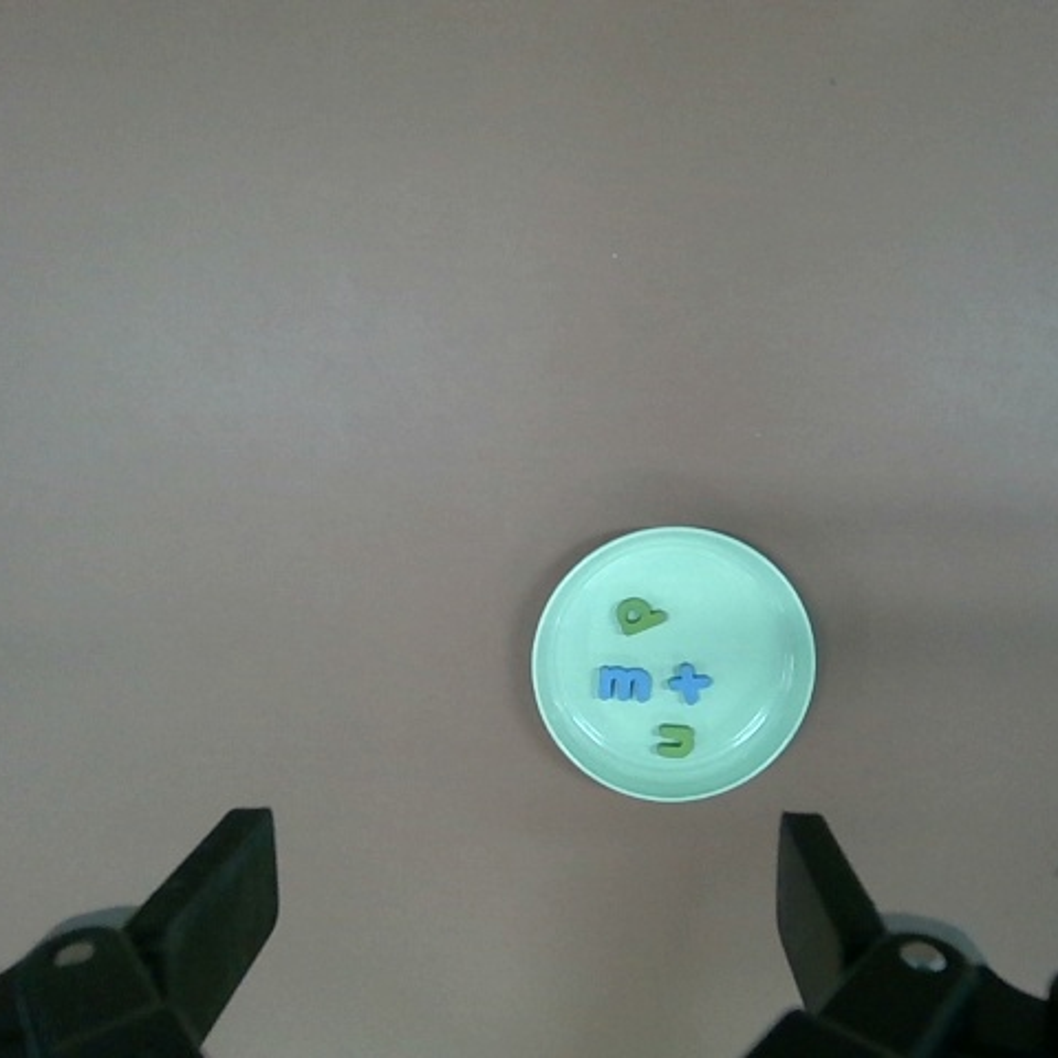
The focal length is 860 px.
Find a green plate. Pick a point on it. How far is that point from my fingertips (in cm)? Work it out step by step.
Where the fingertips would meet: pixel (526, 861), depth: about 16.4 cm
Green plate: pixel (673, 640), depth: about 62.3 cm
Forward = object depth - fingertip depth = 62.3 - 16.4 = 45.9 cm
Right of the fingertips: about 7.8 cm
Down from the fingertips: about 1.2 cm
Total distance = sqrt(forward^2 + right^2 + down^2) = sqrt(45.9^2 + 7.8^2 + 1.2^2) = 46.6 cm
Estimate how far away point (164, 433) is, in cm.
60.6
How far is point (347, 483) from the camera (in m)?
0.61
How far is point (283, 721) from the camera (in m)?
0.63
